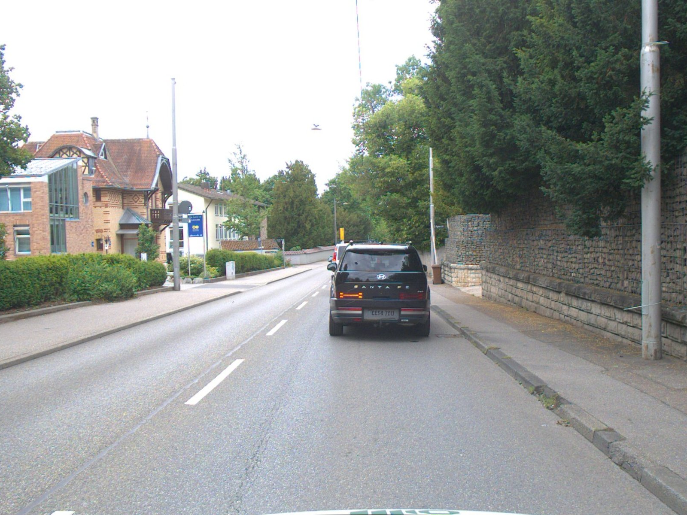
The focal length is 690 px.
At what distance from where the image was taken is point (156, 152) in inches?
2308

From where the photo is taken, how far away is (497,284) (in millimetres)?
20413

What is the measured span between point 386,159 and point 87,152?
24412 millimetres

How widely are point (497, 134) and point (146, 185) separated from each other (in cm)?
4679

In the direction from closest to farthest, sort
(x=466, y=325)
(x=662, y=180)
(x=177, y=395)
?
(x=177, y=395), (x=662, y=180), (x=466, y=325)

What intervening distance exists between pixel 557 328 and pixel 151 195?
4904 cm

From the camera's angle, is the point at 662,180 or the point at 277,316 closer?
the point at 662,180

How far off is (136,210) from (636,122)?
52.4 m

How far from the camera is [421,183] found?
44.6 m

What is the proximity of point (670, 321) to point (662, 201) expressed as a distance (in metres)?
1.52

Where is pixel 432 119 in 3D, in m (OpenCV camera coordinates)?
(2.35, -3.50, 18.33)

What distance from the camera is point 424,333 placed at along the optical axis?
12.8 metres

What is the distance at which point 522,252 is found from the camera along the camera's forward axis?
58.4ft

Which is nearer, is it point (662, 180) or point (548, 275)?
point (662, 180)

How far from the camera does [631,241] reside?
1065 cm

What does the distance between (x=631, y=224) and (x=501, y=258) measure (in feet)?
32.2

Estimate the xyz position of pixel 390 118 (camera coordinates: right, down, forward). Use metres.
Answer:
(2.99, -8.47, 44.13)

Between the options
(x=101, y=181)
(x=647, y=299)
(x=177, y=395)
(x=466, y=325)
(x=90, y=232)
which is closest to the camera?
(x=177, y=395)

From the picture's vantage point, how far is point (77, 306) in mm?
20573

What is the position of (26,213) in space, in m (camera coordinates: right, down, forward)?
(-19.15, -2.56, 42.68)

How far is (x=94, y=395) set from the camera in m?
7.92

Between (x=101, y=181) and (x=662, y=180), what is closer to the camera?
(x=662, y=180)

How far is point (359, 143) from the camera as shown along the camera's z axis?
4474 centimetres
